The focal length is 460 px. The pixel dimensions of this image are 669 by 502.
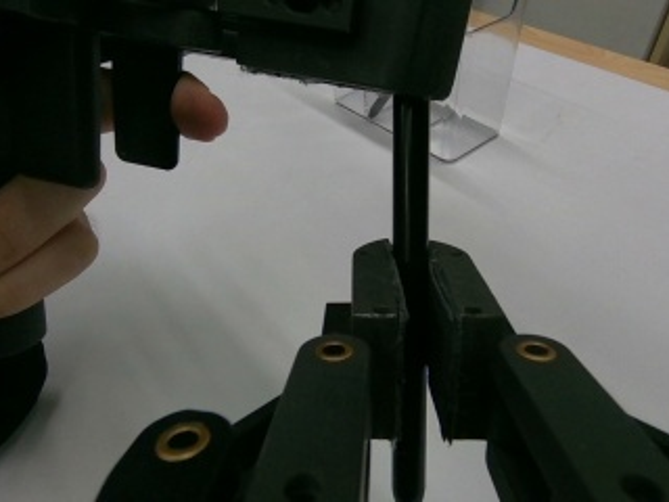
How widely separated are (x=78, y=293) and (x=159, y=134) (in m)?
0.155

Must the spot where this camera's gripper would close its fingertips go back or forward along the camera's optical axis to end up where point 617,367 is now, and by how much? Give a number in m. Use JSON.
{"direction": "forward", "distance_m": 0.078}

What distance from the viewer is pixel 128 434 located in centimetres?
19.0

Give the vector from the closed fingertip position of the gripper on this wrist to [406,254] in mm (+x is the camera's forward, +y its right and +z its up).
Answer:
(-28, -4, 8)

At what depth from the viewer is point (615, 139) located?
310 millimetres

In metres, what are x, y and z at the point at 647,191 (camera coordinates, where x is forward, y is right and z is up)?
(0.268, 0.195, 0.037)

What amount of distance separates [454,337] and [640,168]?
0.290 meters

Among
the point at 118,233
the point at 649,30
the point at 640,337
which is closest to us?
the point at 640,337

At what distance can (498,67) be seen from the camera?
279 mm

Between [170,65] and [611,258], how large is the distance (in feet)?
0.746

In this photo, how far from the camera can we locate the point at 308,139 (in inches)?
13.28

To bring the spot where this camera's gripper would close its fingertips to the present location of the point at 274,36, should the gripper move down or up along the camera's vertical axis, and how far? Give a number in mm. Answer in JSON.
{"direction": "up", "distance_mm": 48}

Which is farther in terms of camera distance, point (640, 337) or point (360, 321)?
point (640, 337)

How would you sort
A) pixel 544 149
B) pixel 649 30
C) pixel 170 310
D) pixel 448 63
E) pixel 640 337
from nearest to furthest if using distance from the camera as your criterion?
pixel 448 63 < pixel 640 337 < pixel 170 310 < pixel 544 149 < pixel 649 30

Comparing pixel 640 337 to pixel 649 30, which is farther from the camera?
pixel 649 30

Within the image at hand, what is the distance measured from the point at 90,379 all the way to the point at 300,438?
19.4 centimetres

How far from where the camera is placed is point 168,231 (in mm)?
277

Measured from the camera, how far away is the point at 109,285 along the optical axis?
249 mm

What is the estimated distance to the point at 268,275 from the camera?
24.5 centimetres

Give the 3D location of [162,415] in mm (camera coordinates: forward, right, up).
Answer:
(194, -72, -69)

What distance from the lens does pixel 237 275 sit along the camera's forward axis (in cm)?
24.7

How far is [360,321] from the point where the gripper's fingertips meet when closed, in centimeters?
4.4

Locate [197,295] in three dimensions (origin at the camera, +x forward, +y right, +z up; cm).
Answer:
(23.9, -7.0, -2.3)

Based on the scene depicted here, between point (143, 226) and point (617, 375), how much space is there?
0.264 meters

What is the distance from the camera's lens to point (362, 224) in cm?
26.7

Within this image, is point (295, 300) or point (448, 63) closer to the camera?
point (448, 63)
